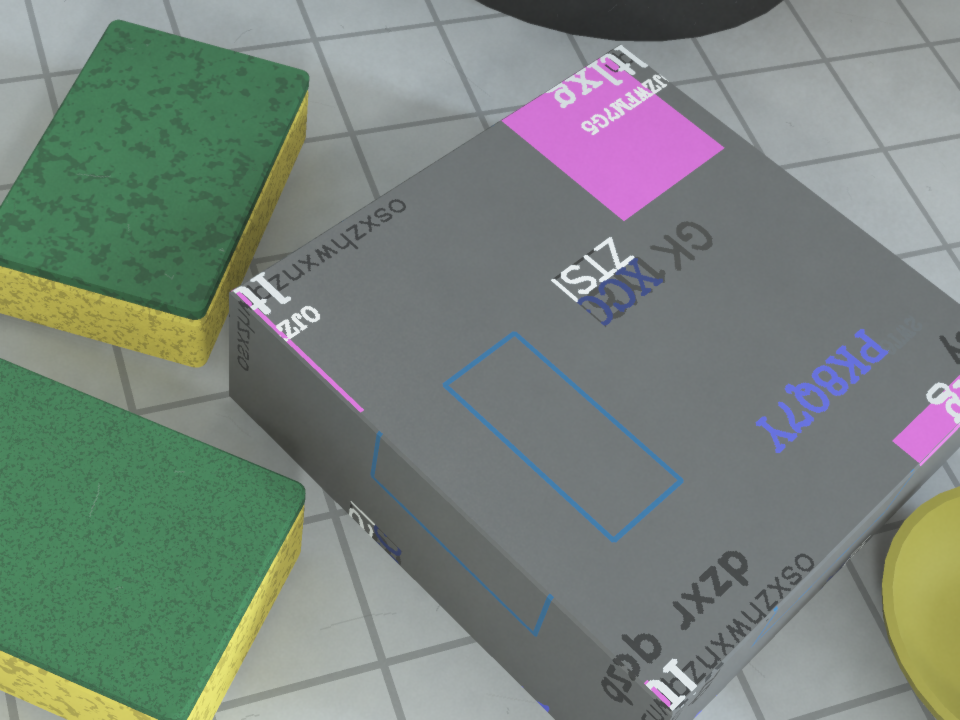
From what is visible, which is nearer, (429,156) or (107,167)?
(107,167)

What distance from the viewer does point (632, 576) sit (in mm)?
360

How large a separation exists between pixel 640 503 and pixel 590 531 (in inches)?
0.64

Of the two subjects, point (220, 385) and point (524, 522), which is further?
point (220, 385)

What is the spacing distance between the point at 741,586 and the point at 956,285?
0.189 meters

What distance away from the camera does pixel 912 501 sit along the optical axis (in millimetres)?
447

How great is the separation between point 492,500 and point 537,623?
3.3 centimetres

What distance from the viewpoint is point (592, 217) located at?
42.6 centimetres

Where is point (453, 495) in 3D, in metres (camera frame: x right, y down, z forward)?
(-0.007, 0.034, 0.366)

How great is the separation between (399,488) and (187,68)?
169 millimetres

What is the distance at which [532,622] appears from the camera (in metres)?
0.368

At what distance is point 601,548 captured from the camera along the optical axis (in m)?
0.363

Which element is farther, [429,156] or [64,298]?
[429,156]

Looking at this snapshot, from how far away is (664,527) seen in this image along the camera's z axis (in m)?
0.369

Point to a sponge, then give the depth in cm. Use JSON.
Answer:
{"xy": [151, 192], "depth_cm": 43.6}

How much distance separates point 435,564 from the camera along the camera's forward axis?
39.1 centimetres

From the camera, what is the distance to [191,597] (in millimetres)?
358

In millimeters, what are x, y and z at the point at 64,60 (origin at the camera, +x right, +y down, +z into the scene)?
(-143, -103, 504)
